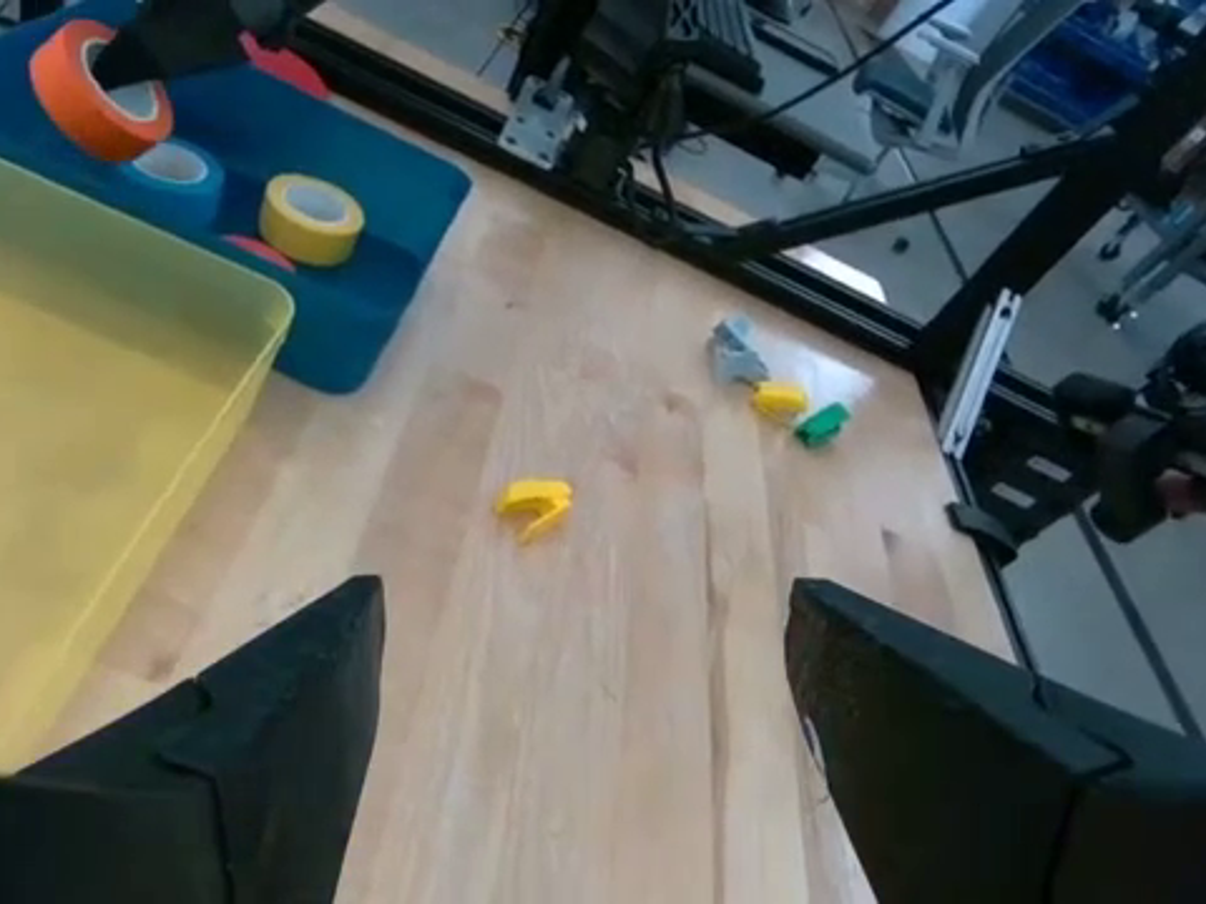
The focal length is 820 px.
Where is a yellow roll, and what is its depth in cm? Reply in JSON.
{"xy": [312, 219], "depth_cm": 49.1}
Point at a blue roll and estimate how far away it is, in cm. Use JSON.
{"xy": [172, 172], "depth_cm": 47.3}
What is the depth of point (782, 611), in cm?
46.5
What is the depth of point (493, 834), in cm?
31.3
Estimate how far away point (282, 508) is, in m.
0.38
